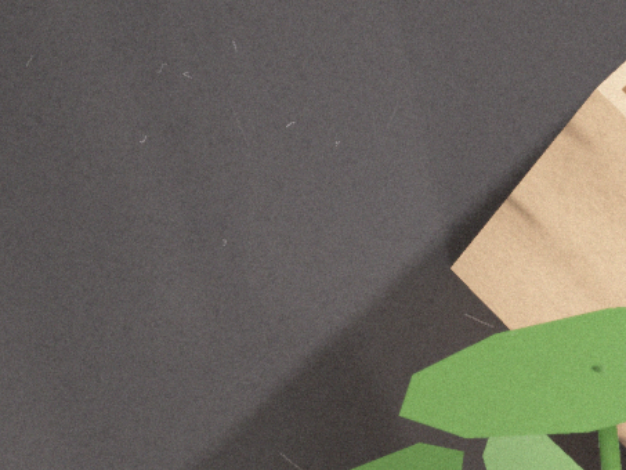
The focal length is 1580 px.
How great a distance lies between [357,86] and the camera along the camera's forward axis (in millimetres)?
715

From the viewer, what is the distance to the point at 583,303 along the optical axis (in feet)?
2.00

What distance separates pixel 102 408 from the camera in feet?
2.17

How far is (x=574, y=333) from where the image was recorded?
34.7 centimetres

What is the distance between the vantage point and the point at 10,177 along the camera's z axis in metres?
0.69

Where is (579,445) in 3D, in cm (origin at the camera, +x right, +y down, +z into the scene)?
(11.4, 9.0, 68.3)

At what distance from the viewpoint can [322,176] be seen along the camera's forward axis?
0.70 m

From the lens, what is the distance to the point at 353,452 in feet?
2.20

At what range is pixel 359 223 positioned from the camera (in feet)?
2.29

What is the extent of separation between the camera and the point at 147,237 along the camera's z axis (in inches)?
26.97
